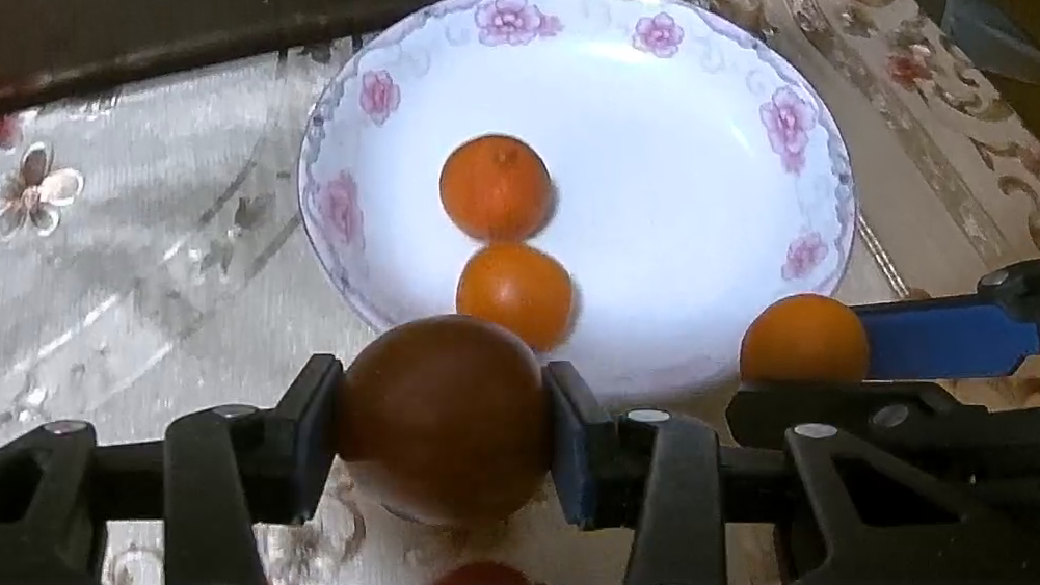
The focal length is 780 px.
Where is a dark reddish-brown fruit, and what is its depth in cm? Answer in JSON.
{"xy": [440, 428], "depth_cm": 12.0}
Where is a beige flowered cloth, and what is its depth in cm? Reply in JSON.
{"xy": [105, 260], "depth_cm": 25.8}
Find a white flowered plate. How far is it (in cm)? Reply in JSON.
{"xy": [699, 170], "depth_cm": 26.6}
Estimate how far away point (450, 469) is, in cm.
11.9
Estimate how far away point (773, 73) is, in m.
0.263
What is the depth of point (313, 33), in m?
0.318
